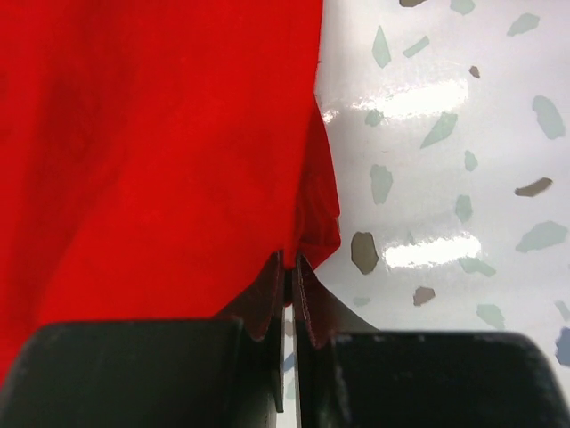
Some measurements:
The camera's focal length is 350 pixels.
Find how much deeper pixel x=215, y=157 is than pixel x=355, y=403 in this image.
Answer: Approx. 12.3 centimetres.
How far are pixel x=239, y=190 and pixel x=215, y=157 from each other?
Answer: Approx. 1.7 centimetres.
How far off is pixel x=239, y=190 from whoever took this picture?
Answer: Approx. 15.5 centimetres.
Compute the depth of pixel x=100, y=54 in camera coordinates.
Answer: Approx. 14.9 centimetres.
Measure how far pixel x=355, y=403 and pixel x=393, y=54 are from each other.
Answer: Approx. 14.3 centimetres.
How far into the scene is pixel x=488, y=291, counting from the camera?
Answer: Approx. 15.6 centimetres.
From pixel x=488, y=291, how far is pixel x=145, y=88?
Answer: Approx. 17.6 centimetres.
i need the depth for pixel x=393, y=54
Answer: Approx. 14.1 centimetres.
